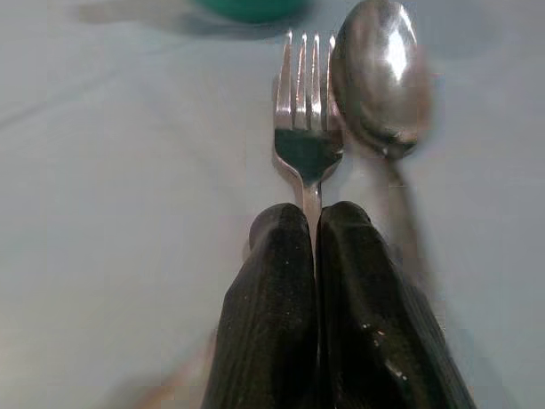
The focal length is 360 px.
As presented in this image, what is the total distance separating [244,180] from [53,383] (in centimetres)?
7.1

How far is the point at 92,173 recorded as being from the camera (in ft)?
0.375

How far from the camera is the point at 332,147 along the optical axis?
0.398 ft

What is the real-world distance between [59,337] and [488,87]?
17.0cm

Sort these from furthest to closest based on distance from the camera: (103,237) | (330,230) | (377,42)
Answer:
(377,42) > (103,237) > (330,230)

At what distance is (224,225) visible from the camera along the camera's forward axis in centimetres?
10.5

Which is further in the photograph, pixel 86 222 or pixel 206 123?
pixel 206 123

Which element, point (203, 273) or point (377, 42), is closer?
point (203, 273)

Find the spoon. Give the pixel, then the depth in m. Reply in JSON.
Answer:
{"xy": [381, 76], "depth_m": 0.123}

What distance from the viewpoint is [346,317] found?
62mm

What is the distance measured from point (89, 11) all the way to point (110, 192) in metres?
0.111

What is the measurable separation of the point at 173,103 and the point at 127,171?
0.112 feet

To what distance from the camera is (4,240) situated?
0.329 ft

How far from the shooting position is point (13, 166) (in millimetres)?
115

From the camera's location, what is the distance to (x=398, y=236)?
10.6 centimetres

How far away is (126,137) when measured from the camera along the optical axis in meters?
0.124

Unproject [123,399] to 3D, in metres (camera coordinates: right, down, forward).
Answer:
(-0.033, 0.043, 0.080)

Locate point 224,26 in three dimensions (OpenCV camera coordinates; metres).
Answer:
(-0.022, -0.082, 0.162)

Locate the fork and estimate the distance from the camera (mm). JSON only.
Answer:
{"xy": [306, 134], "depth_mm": 124}
